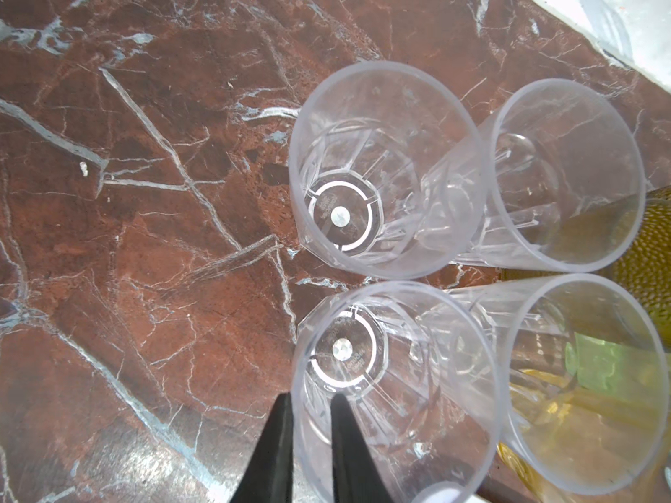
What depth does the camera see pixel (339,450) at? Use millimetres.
71

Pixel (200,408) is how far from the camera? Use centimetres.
17.0

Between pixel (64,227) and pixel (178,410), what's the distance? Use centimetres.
12.5

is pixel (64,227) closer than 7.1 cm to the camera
No.

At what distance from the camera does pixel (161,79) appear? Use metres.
0.182

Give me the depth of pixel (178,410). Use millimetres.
167

